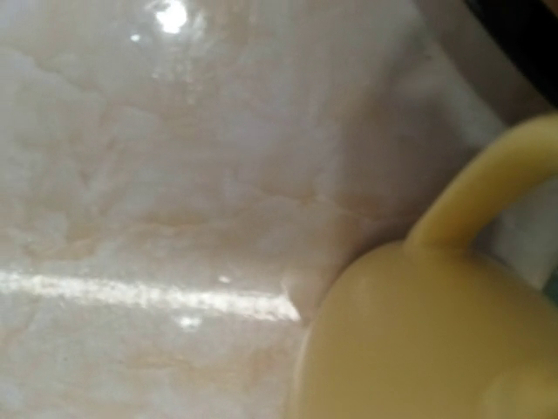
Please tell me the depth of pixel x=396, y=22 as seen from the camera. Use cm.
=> 12.2
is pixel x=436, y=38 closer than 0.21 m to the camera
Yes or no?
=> Yes
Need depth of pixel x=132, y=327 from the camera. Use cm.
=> 14.9
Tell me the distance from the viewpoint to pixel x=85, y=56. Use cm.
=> 12.5
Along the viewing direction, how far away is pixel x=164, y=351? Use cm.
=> 15.1
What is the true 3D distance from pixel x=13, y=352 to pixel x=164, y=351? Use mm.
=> 63
